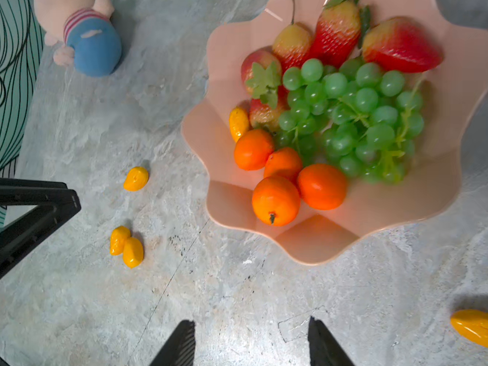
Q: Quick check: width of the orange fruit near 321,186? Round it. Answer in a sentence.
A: It's about 4 centimetres across.
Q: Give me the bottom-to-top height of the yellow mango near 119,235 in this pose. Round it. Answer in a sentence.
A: It's 2 centimetres tall.
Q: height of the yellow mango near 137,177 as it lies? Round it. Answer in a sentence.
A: It stands 2 centimetres high.
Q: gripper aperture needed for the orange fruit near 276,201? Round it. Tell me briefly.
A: 4 centimetres, roughly.
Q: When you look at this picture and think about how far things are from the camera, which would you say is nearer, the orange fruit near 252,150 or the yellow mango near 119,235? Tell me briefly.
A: Should be the orange fruit.
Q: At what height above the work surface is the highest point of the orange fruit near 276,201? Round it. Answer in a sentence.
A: Its top is 7 centimetres up.
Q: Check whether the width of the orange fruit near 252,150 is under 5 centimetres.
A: yes
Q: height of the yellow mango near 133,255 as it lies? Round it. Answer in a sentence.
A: It's 2 centimetres tall.
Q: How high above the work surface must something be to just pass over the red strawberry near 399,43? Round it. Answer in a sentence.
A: It reaches 7 centimetres.
